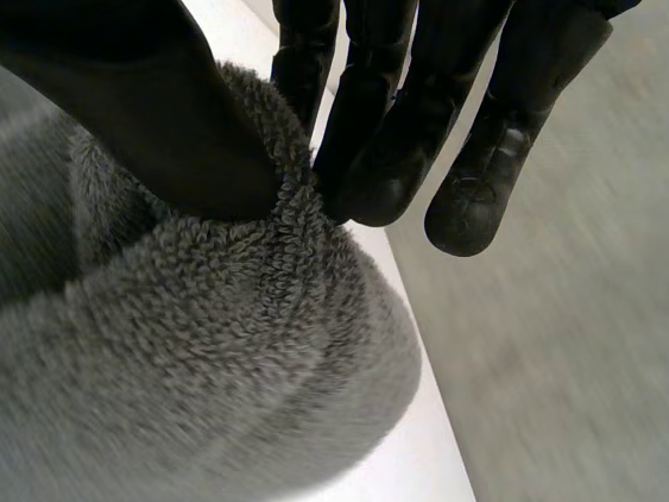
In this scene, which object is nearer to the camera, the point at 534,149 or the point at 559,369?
the point at 559,369

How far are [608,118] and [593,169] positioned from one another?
7.7cm

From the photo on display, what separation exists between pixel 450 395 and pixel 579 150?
15.36 inches

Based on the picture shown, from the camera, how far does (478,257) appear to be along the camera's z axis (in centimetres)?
70.6

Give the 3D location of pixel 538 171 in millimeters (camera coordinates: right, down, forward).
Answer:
(297, -115, 696)

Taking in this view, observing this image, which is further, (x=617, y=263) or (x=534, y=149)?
(x=534, y=149)

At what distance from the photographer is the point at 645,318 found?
573 millimetres

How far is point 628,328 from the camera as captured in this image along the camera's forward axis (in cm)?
58.0

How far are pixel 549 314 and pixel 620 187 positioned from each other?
7.54 inches

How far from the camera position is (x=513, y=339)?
64.5 centimetres

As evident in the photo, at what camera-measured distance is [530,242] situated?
2.206ft

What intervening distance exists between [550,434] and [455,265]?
260 millimetres

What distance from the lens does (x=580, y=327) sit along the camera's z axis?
0.607 metres

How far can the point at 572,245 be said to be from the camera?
2.104 feet

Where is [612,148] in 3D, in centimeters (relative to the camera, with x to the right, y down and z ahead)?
(37.7, -13.9, 65.0)

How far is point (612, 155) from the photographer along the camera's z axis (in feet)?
2.125

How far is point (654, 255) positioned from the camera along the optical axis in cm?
58.8

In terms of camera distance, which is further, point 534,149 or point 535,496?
point 534,149

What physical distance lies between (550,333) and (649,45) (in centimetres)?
42.1

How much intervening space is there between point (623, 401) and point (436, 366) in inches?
9.07

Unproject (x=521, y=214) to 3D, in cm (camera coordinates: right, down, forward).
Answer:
(27.0, -5.2, 69.1)
